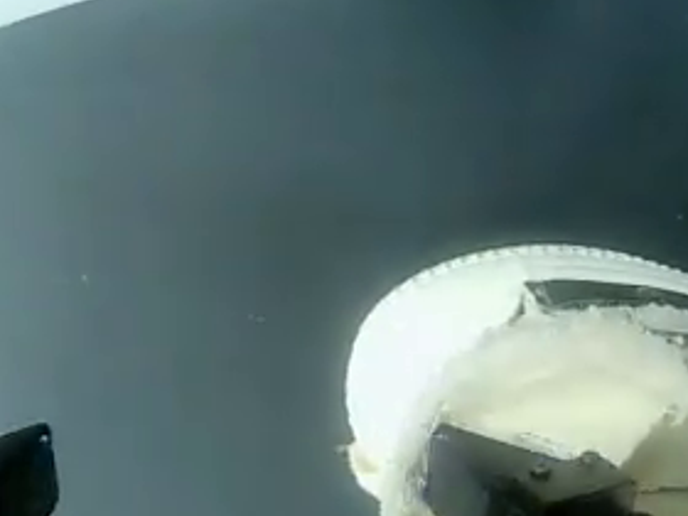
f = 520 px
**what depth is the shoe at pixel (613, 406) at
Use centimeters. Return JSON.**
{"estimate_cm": 17.6}

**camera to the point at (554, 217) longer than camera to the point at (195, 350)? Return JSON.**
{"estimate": false}

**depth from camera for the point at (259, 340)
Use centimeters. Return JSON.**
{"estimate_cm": 23.0}

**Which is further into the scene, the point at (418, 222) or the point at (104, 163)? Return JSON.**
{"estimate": "point at (104, 163)"}

